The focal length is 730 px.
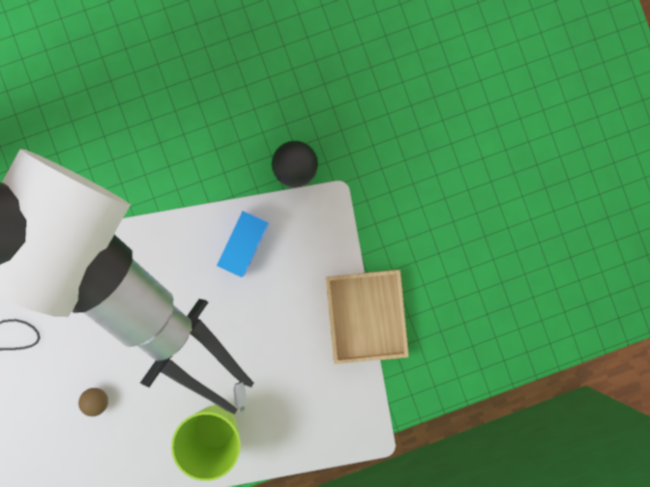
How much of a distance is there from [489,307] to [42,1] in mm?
761

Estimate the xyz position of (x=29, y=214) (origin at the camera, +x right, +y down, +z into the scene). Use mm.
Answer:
(-252, -25, 619)

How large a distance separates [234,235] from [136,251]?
14.7cm

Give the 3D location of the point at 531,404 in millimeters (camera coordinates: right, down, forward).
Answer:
(549, 428, 1934)

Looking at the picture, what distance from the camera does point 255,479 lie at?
3.339ft

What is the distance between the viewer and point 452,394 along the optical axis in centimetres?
102.8

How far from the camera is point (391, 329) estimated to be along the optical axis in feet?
3.352

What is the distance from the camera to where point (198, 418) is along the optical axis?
101.2 centimetres

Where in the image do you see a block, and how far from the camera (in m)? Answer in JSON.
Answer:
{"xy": [243, 244], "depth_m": 0.980}

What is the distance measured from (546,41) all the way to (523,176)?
196 millimetres

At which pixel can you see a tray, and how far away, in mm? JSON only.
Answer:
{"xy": [367, 317], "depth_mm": 1021}

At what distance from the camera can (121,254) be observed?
68.7 centimetres

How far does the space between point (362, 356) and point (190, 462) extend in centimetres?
27.1

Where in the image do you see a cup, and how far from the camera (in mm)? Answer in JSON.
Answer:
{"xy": [206, 444], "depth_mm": 1012}

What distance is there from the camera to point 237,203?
1019mm

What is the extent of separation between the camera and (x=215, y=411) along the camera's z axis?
938 millimetres

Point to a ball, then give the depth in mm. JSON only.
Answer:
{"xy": [294, 163], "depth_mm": 959}

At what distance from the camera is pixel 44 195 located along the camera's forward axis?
62.0 cm
